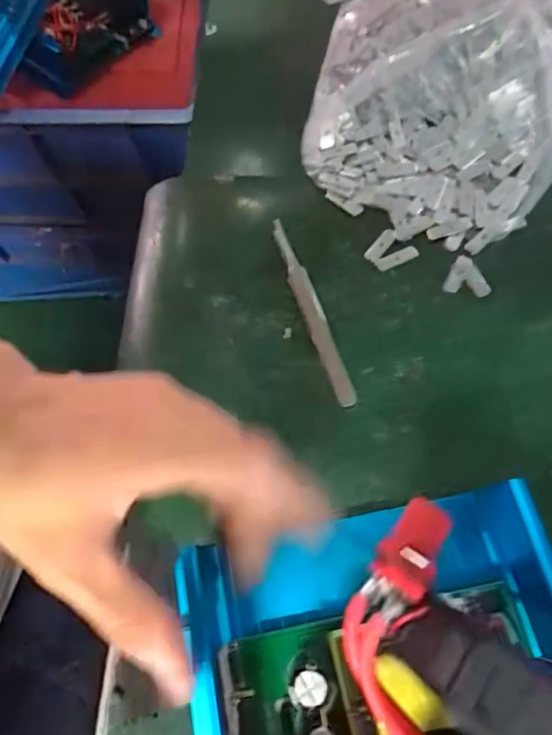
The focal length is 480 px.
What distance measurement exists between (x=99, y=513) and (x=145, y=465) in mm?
24

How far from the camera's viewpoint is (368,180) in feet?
1.006

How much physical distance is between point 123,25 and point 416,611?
2.225ft

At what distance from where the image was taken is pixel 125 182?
0.631m

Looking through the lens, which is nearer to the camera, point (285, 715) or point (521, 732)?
point (521, 732)

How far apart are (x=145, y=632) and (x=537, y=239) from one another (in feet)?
0.948

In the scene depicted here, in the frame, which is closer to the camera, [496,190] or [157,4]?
[496,190]

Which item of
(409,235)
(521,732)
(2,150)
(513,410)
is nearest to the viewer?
(521,732)

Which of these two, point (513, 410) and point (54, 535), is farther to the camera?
point (513, 410)

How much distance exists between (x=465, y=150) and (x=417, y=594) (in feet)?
0.914

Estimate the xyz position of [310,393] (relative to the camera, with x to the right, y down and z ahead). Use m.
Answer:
(0.019, 0.014, 0.269)

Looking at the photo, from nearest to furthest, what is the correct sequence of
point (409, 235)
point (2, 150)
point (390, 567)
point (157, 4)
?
point (390, 567)
point (409, 235)
point (2, 150)
point (157, 4)

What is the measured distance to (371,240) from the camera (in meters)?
0.297

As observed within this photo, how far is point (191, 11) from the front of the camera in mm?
627

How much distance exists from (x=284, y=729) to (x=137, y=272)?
0.251 metres

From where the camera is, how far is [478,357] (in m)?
0.270

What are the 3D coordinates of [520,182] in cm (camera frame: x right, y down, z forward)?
(15.3, -11.6, 30.4)

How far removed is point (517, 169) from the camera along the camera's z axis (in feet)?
1.011

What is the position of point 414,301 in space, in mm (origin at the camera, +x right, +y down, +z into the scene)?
(80, -38, 282)

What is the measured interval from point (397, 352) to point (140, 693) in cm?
21.0

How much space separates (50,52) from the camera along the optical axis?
561 mm

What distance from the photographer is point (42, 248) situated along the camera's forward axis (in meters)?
0.821

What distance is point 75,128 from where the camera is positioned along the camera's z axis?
21.29 inches
